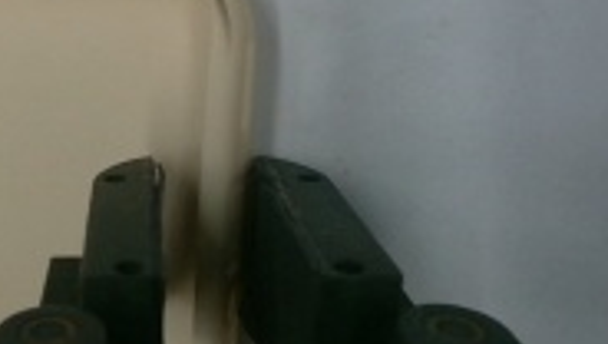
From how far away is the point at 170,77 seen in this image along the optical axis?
0.345 ft

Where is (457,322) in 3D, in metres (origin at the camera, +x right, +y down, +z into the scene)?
(0.014, 0.014, 0.072)

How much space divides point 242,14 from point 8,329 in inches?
2.20

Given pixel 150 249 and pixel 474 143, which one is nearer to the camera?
pixel 150 249

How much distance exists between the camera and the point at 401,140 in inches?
4.17

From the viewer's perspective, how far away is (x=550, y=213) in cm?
10.7

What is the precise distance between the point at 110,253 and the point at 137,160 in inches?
1.25

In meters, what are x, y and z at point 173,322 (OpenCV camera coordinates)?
(-0.021, 0.024, 0.111)

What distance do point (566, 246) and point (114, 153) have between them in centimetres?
6.5

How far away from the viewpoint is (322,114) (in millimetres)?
106

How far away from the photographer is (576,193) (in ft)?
0.348

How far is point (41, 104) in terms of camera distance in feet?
0.351

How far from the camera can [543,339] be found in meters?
0.111

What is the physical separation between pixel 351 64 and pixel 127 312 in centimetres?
5.3

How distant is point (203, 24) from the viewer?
0.103 m

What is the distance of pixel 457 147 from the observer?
0.106m

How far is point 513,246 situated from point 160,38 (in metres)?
0.058

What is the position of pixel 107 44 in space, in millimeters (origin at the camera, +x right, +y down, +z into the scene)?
(-30, -19, 105)

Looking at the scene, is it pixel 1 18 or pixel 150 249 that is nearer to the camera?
pixel 150 249
